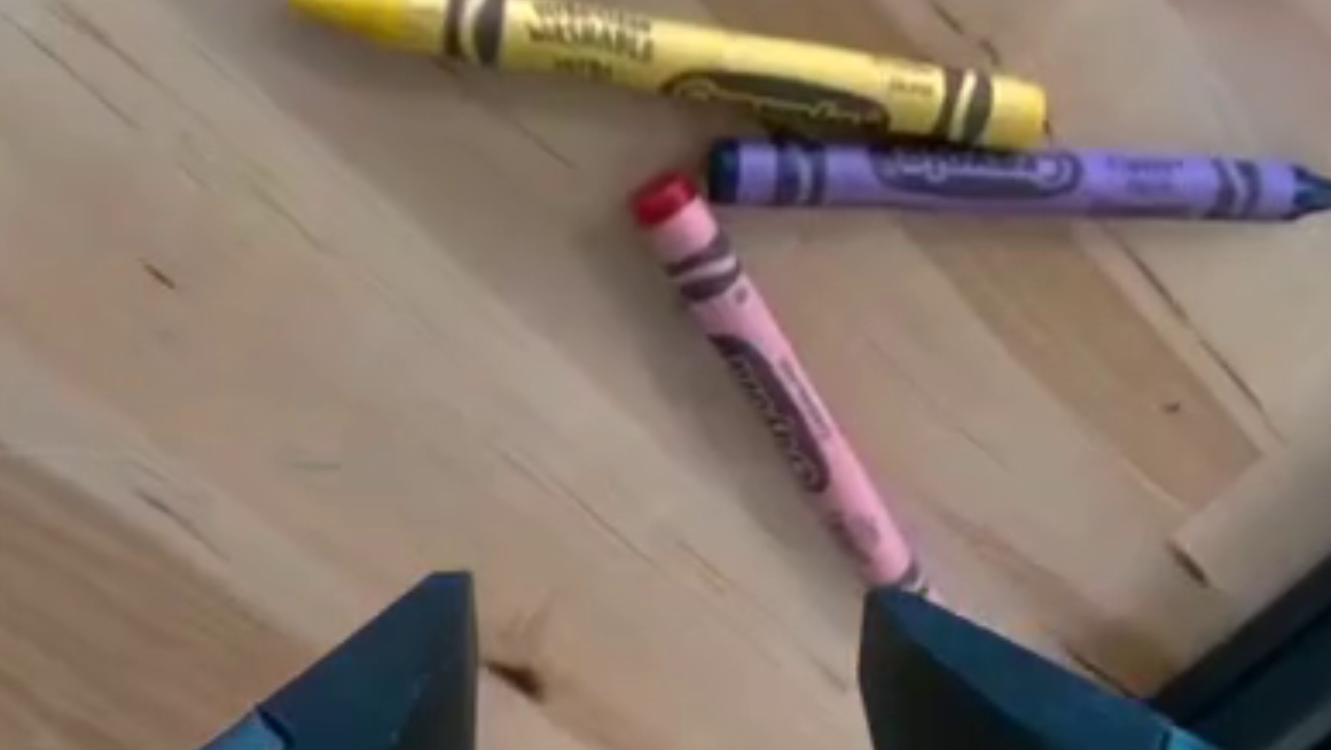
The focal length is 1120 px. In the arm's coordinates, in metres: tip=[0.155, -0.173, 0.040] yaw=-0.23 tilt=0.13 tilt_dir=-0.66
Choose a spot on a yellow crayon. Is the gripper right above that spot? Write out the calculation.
Yellow crayon: at (820, 87)
Going straight down, the gripper lands at: (628, 422)
Offset right in the picture ≈ 0.021 m
Offset up in the picture ≈ 0.045 m
Picture right, in the arm's axes = (cos(yaw), sin(yaw)) = (cos(-0.23), sin(-0.23)) = (0.974, -0.228)
Picture up, in the arm's axes = (-sin(yaw), cos(yaw)) = (0.228, 0.974)
Move = offset right * picture right + offset up * picture up = 0.021 * (0.974, -0.228) + 0.045 * (0.228, 0.974) = (0.031, 0.039) m
New position = tip + move = (0.155, -0.173) + (0.031, 0.039) = (0.186, -0.134) m
Length of the move = sqrt(0.031^2 + 0.039^2) = 0.050 m
Lined up (within 0.02 m)? 0.050 >= 0.02, so no
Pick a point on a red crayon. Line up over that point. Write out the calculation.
Red crayon: at (689, 242)
Going straight down, the gripper lands at: (628, 422)
Offset right in the picture ≈ 0.006 m
Offset up in the picture ≈ 0.026 m
Picture right, in the arm's axes = (cos(yaw), sin(yaw)) = (cos(-0.23), sin(-0.23)) = (0.974, -0.228)
Picture up, in the arm's axes = (-sin(yaw), cos(yaw)) = (0.228, 0.974)
Move = offset right * picture right + offset up * picture up = 0.006 * (0.974, -0.228) + 0.026 * (0.228, 0.974) = (0.012, 0.024) m
New position = tip + move = (0.155, -0.173) + (0.012, 0.024) = (0.167, -0.149) m
Length of the move = sqrt(0.012^2 + 0.024^2) = 0.027 m
Already lined up (within 0.02 m)? 0.027 >= 0.02, so no
